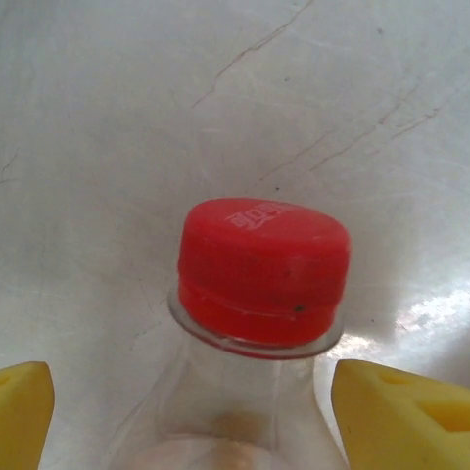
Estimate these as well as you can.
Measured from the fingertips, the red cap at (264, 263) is 4 cm away.
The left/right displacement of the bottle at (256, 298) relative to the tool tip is 1 cm right.
